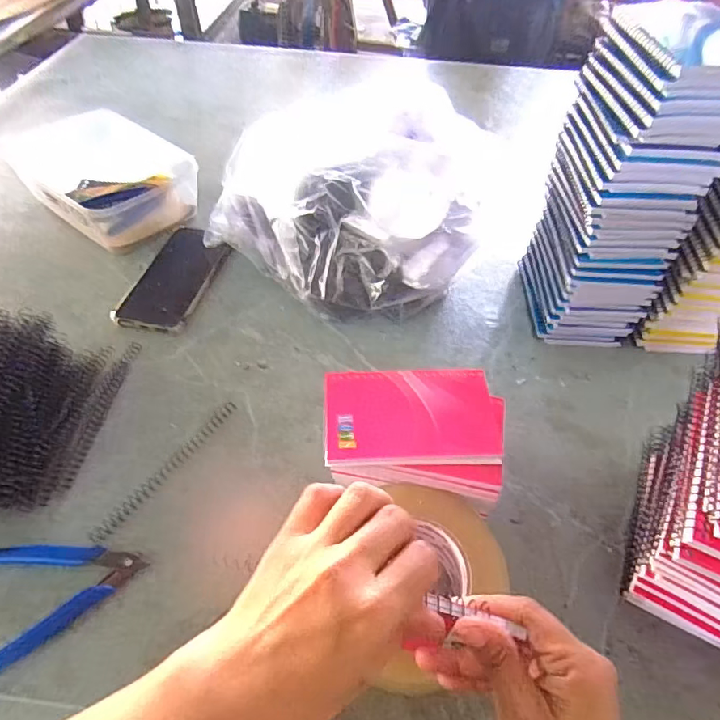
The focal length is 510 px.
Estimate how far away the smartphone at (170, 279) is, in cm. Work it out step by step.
Edge pixels: (202, 229), (127, 326)
Physical span parallel to the image plane ≈ 14.2 cm
Apparent span = √((202 − 127)² + (326 − 229)²) = 123 px
Distance = focal length × physical span ÷ apparent span = 510 × 14.2 ÷ 123 = 58.9 cm
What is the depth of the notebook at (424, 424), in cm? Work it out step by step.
Edge pixels: (324, 420), (501, 415)
Physical span parallel to the image plane ≈ 13.8 cm
Apparent span = √((501 − 324)² + (420 − 415)²) = 177 px
Distance = focal length × physical span ÷ apparent span = 510 × 13.8 ÷ 177 = 39.8 cm
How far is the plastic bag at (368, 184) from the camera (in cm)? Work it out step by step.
Edge pixels: (212, 208), (493, 208)
Physical span parallel to the image plane ≈ 33.0 cm
Apparent span = 493 − 212 = 281 px
Distance = focal length × physical span ÷ apparent span = 510 × 33.0 ÷ 281 = 59.9 cm
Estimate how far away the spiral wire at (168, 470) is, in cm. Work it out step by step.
Edge pixels: (94, 541), (233, 403)
Physical span parallel to the image plane ≈ 17.1 cm
Apparent span = √((233 − 94)² + (541 − 403)²) = 196 px
Distance = focal length × physical span ÷ apparent span = 510 × 17.1 ÷ 196 = 44.5 cm
